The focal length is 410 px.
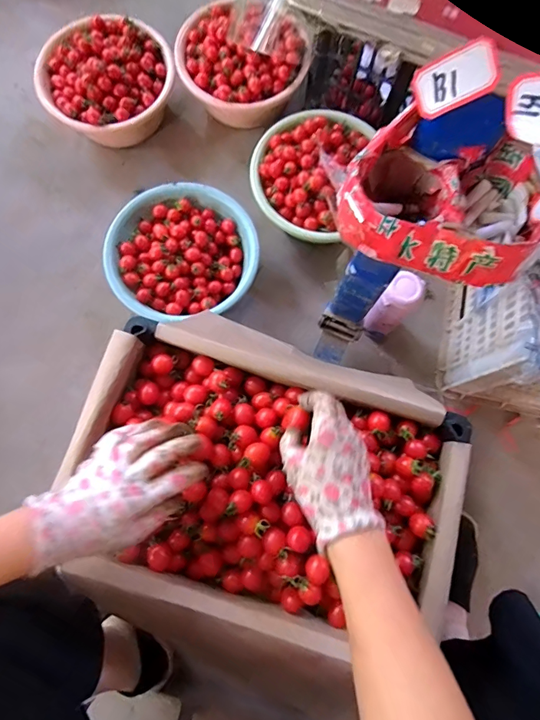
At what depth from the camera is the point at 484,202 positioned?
0.33 metres

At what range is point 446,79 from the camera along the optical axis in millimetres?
207

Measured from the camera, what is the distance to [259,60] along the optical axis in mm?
757

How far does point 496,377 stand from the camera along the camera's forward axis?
2.027 ft

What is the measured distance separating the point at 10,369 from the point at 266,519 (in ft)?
1.99

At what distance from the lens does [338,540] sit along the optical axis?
0.34 metres

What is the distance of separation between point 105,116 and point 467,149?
0.70m

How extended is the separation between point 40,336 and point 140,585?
1.816 ft

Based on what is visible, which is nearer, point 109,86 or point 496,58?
point 496,58

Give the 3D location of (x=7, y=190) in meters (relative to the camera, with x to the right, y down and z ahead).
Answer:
(-0.531, -0.344, 0.840)

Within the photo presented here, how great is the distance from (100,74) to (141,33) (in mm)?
126

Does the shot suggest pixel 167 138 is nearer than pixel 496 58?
No

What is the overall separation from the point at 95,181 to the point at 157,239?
229 mm

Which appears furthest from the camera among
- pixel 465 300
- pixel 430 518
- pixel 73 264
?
pixel 73 264

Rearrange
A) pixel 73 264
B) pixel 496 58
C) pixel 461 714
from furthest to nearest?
pixel 73 264 > pixel 461 714 > pixel 496 58

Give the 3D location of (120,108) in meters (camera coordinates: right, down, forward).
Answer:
(-0.276, -0.465, 0.766)

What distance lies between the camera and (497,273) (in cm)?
30.1

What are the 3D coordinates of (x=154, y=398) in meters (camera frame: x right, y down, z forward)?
(-0.139, 0.046, 0.498)

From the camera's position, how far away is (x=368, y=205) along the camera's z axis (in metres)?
0.29

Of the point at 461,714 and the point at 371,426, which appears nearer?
the point at 461,714

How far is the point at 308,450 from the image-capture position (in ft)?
1.24

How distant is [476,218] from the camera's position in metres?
0.33

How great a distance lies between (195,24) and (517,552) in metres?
1.13
